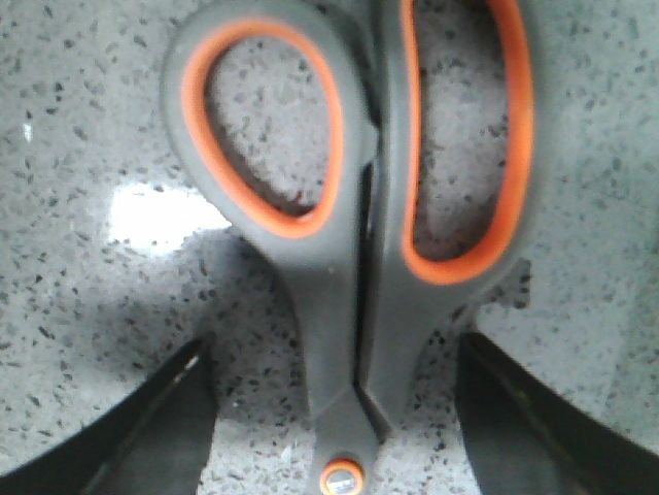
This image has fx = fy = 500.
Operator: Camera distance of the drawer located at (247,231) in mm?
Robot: Not visible
